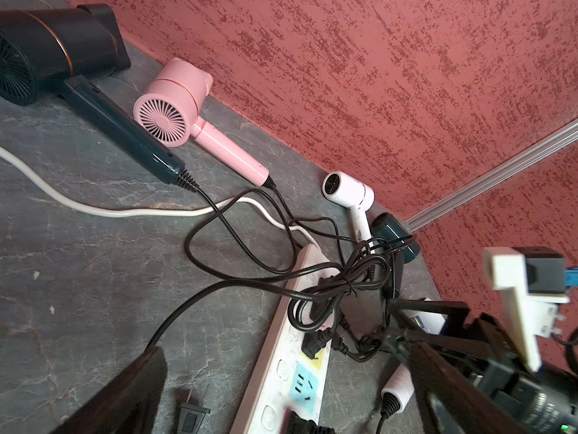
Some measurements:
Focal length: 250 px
(1) How far does the camera sit from the loose plug at column 189, row 412 (m)? Roughly is fine. Answer in a sentence.
Solution: The loose plug at column 189, row 412 sits about 0.20 m away.
(2) Give an estimate of the distance between the spot at pixel column 287, row 109 and the spot at pixel column 349, row 416. In m, please. Roughly is fine. Answer in a sentence.
Solution: I'd say 0.51 m.
(3) How far back from the lens is the spot at pixel column 37, row 94 (m)? Roughly is fine. Answer in a sentence.
Solution: The camera is 0.23 m from the spot at pixel column 37, row 94.
(4) Estimate how far from the lens the spot at pixel column 511, row 388 is. In m, please. Roughly is fine. Tell me briefly.
Solution: 0.19 m.
(5) distance camera the spot at pixel column 511, row 170
In m, please. Roughly is fine. Tell me briefly.
Solution: Around 0.75 m.
